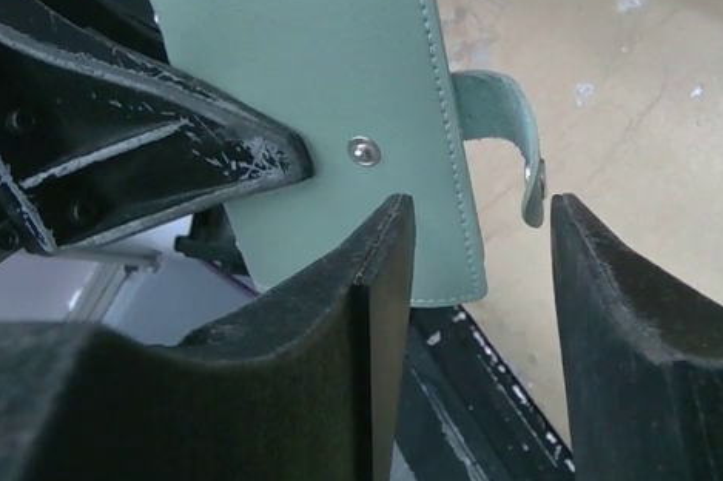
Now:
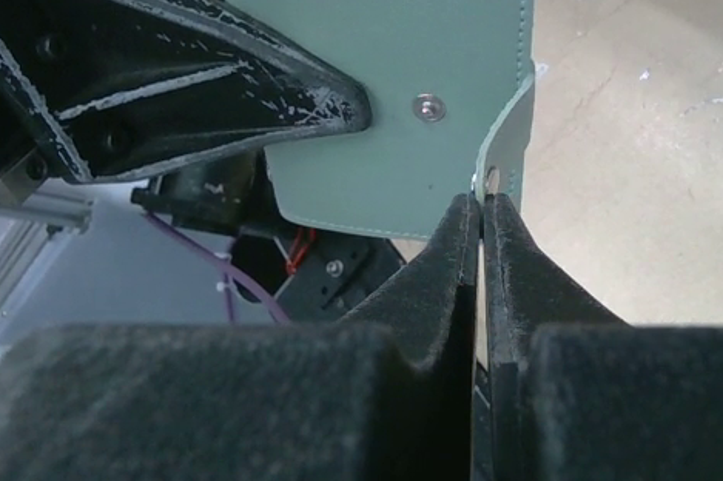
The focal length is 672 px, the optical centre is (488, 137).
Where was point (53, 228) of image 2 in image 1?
[129, 268]
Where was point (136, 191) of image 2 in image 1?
[179, 240]
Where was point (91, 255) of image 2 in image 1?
[164, 293]
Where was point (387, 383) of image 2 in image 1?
on the gripper
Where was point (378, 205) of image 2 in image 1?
moved
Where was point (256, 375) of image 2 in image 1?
on the gripper
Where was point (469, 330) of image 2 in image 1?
on the gripper
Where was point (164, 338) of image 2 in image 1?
on the gripper
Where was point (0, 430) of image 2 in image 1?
on the gripper
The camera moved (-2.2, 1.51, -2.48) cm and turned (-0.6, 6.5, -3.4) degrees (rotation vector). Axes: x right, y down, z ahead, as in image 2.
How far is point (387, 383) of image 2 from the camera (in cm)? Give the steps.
In image 1: it moves with the camera, so can't triangulate
Estimated depth ≈ 3.7 cm
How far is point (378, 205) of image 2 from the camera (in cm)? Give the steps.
In image 1: it moved, so can't triangulate
Estimated depth ≈ 20.0 cm
